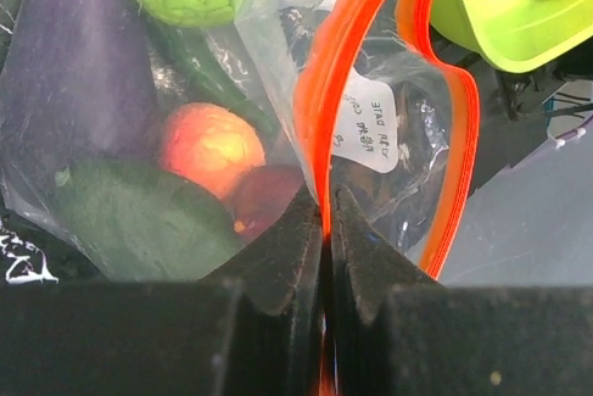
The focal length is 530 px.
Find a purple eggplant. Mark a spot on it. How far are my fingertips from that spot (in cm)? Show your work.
Where the fingertips would meet: at (325, 191), depth ≈ 14.9 cm
Purple eggplant: at (72, 113), depth ≈ 29.1 cm
Ahead = object depth - fingertip depth = 29.1 - 14.9 = 14.2 cm
Right of the fingertips ≈ -14.3 cm
Down from the fingertips ≈ -2.6 cm
Total distance = √(ahead² + right² + down²) = √(14.2² + (-14.3)² + (-2.6)²) = 20.3 cm
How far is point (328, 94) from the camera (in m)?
0.113
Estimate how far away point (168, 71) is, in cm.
29.3
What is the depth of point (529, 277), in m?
0.597
